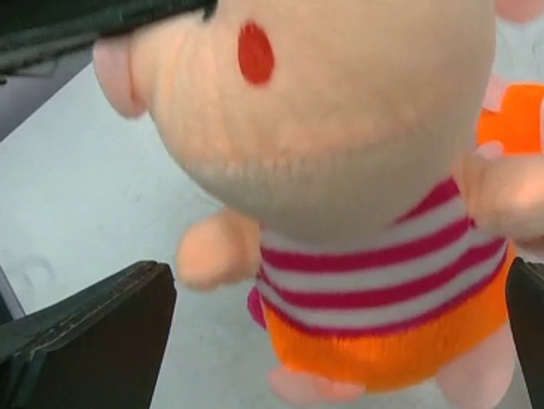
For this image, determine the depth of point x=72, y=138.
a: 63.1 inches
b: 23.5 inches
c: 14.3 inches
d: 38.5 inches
b

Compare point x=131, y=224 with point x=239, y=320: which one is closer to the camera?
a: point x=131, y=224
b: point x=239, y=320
b

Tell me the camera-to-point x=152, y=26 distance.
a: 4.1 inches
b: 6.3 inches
b

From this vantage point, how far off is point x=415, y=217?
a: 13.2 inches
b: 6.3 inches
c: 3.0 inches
b

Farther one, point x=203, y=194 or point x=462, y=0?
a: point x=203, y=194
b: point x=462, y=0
a

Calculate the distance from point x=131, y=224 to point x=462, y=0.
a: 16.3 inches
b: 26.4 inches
a

